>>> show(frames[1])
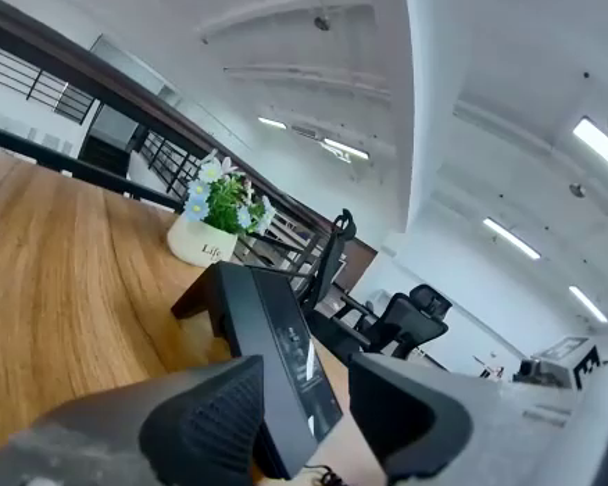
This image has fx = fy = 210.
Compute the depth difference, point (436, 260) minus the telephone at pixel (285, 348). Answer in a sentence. Compared with the telephone at pixel (285, 348), point (436, 260) is farther from the lens by 3.87 m.
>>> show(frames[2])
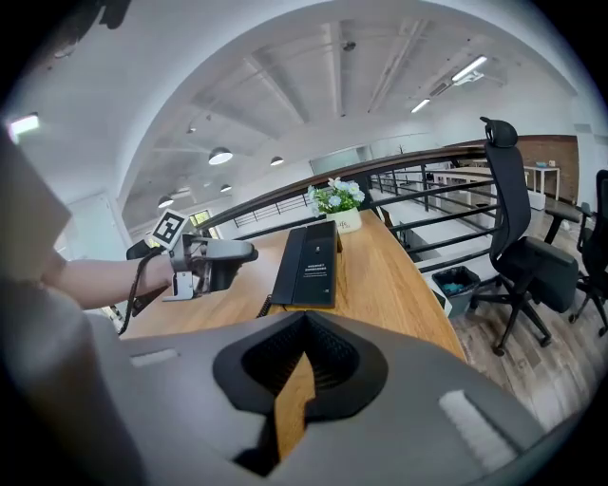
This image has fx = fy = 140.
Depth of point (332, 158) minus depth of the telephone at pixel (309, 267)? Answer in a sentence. Relative to the telephone at pixel (309, 267), point (332, 158) is further back by 4.86 m.
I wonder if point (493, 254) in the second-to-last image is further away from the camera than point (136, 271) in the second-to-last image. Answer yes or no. Yes.
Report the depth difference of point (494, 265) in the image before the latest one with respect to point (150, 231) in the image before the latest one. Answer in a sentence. The depth gap between point (150, 231) in the image before the latest one and the farther point (494, 265) in the image before the latest one is 3.14 m.
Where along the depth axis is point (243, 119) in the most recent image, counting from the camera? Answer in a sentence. Seen from the camera, point (243, 119) in the most recent image lies at a depth of 2.98 m.
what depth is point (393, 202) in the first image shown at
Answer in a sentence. The camera is separated from point (393, 202) in the first image shown by 4.68 m.
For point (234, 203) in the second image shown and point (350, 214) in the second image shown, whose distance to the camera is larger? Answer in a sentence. Of point (234, 203) in the second image shown and point (350, 214) in the second image shown, the one farther from the camera is point (234, 203) in the second image shown.
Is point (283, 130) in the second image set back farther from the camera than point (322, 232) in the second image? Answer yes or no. Yes.
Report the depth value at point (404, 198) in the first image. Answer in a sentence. The camera depth at point (404, 198) in the first image is 2.92 m.
